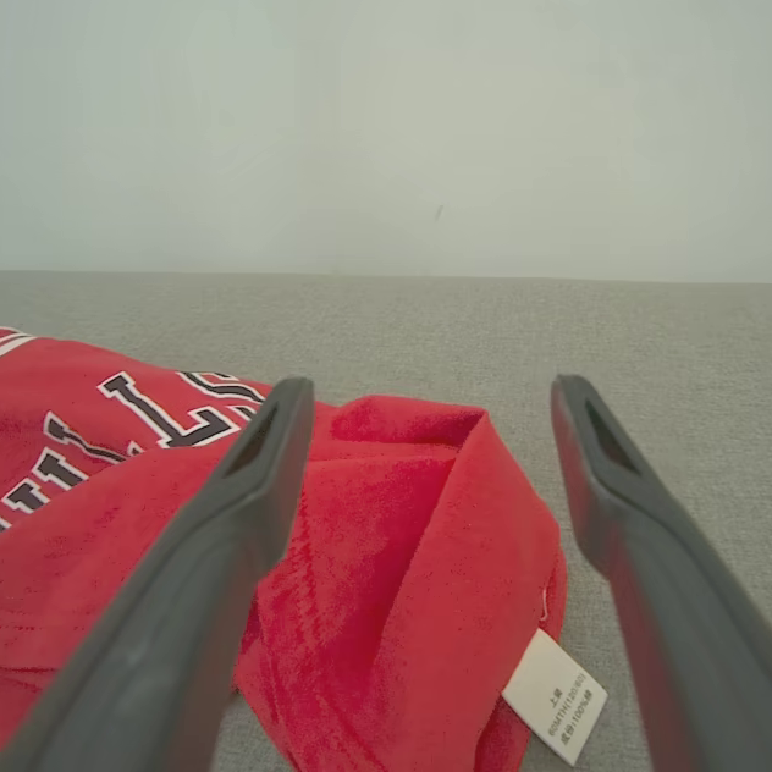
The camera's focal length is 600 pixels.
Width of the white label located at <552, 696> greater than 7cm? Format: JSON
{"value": false}
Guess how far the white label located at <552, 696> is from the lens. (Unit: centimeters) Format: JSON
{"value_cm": 19.1}
